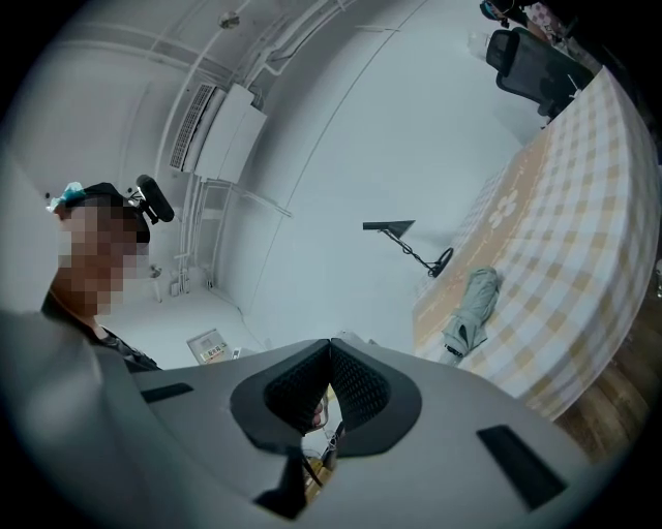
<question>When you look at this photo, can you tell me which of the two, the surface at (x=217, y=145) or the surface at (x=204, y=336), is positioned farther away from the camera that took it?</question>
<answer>the surface at (x=204, y=336)</answer>
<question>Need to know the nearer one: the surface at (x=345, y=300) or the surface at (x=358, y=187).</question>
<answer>the surface at (x=358, y=187)</answer>
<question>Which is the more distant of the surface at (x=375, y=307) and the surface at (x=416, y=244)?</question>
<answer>the surface at (x=375, y=307)</answer>
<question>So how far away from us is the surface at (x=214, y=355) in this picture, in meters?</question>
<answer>1.57 m</answer>
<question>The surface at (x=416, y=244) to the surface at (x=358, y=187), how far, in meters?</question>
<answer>0.64 m</answer>
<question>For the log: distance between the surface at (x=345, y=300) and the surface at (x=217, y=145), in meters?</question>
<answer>1.99 m</answer>
